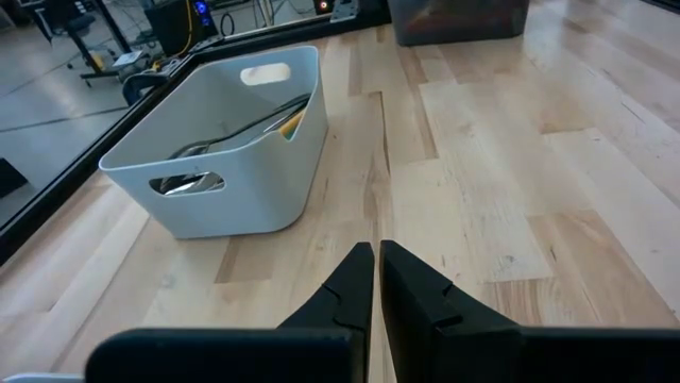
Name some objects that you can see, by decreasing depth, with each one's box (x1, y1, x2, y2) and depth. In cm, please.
- yellow handled tool: [278, 110, 304, 139]; 33.8 cm
- metal utensil: [164, 172, 224, 196]; 28.1 cm
- light gray plastic basket: [99, 47, 327, 238]; 23.5 cm

